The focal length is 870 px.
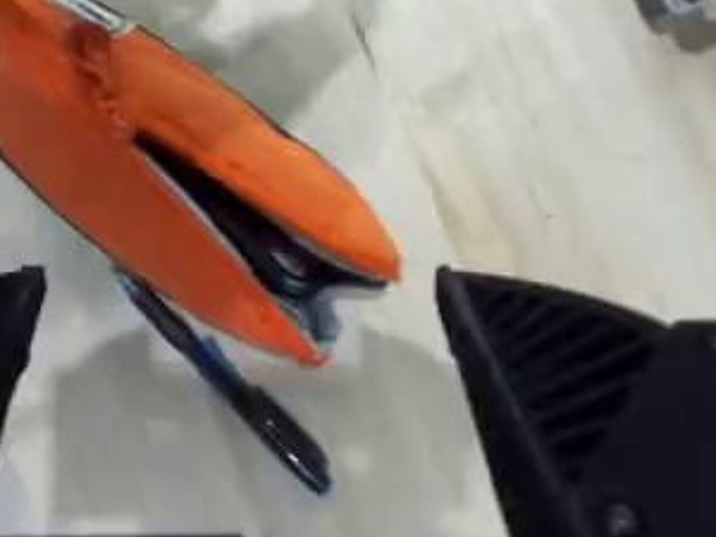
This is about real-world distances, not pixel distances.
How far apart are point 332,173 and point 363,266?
0.040m

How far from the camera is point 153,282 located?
1.165 ft

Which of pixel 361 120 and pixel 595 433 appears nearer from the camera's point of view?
pixel 595 433

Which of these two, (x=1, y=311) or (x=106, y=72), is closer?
(x=1, y=311)

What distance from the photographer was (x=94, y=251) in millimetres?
402

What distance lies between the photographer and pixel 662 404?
0.158m

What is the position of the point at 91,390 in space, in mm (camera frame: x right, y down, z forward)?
(-124, 57, 401)

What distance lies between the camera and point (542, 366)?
17.3 centimetres

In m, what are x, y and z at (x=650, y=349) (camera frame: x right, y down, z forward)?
(0.053, 0.015, 0.173)

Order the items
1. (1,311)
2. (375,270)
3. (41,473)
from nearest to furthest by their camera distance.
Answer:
(1,311) → (375,270) → (41,473)

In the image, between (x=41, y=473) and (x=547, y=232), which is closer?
(x=41, y=473)

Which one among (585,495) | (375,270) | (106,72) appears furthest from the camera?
(375,270)

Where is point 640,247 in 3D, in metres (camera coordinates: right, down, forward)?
(0.138, -0.012, 0.457)

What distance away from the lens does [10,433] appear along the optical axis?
0.393 m

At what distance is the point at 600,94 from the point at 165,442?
275 millimetres

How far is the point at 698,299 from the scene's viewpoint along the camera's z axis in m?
0.463

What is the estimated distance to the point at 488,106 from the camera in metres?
0.443

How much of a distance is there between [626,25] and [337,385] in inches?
9.19

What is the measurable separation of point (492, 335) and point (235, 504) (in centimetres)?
26.7

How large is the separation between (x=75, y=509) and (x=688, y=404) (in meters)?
0.316

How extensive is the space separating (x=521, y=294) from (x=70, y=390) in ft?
0.903

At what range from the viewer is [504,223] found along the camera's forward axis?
443 mm

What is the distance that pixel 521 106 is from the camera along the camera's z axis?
447 mm
